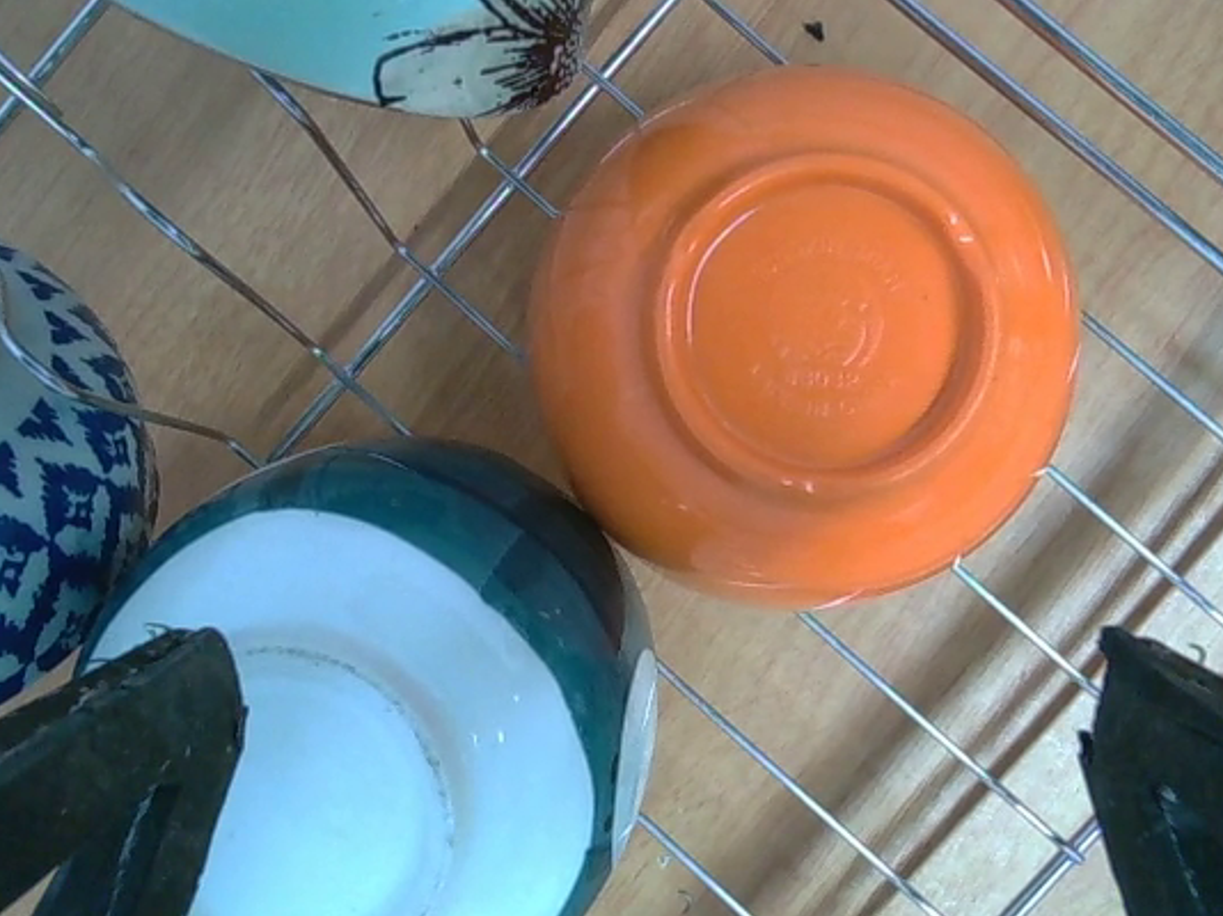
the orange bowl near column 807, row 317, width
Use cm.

10.0

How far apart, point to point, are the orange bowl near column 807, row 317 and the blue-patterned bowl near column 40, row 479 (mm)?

138

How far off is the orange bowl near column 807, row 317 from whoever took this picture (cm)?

14.6

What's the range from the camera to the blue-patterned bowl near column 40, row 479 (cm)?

15.9

